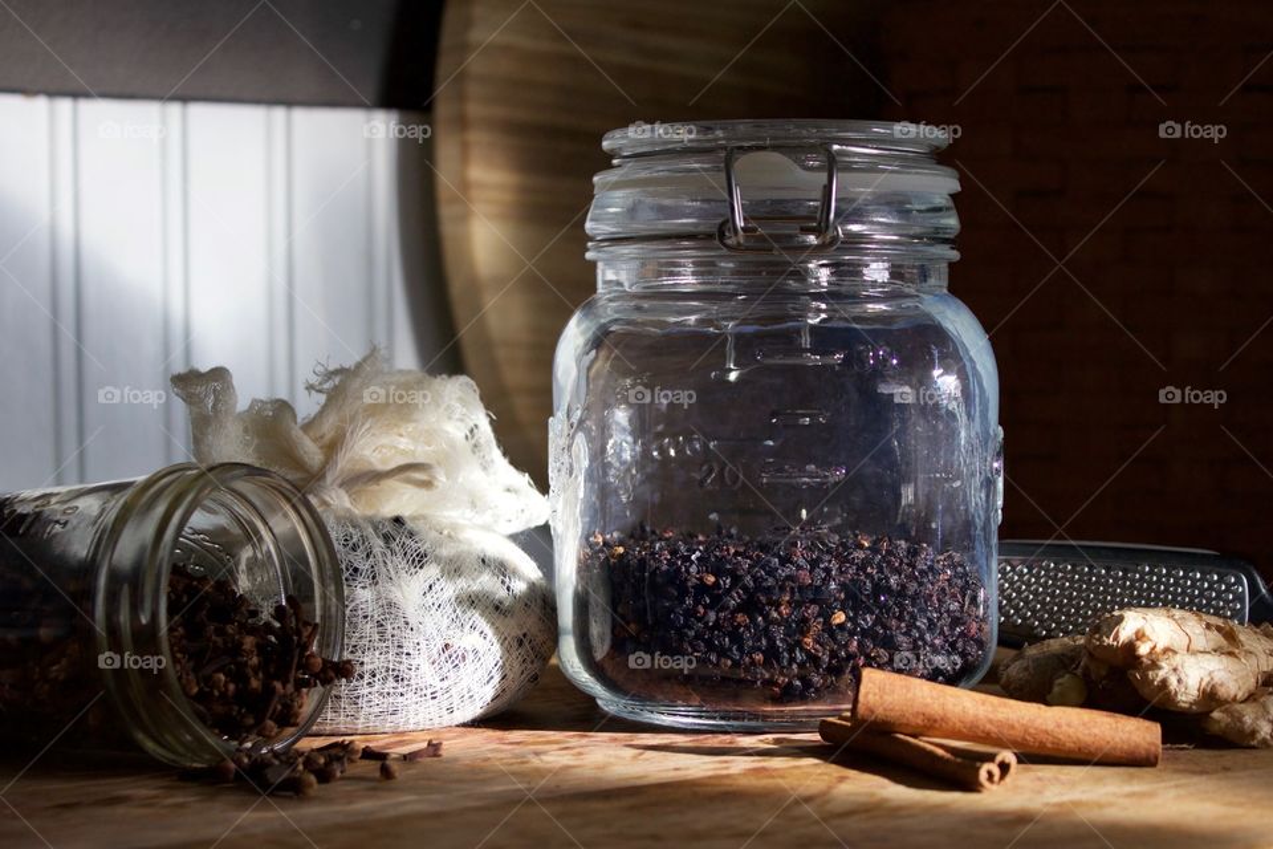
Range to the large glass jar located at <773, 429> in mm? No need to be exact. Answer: 687
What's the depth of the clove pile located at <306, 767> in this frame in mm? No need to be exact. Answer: 639
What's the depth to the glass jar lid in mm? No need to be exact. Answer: 686
